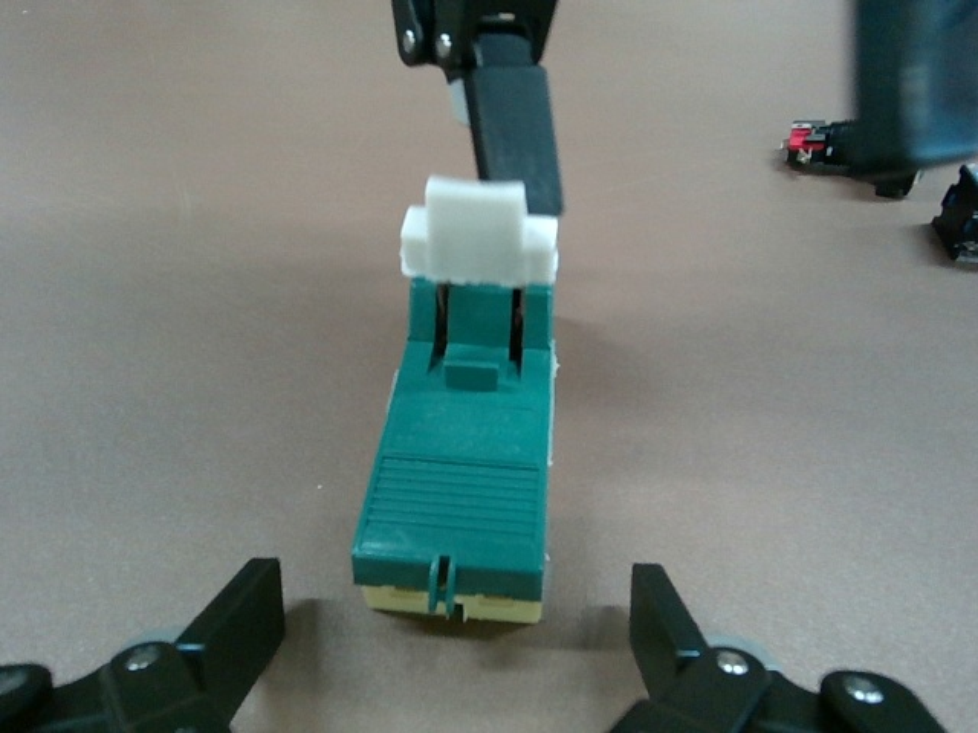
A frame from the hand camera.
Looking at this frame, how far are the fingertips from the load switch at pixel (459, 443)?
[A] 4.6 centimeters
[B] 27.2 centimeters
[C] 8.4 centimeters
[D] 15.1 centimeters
[A]
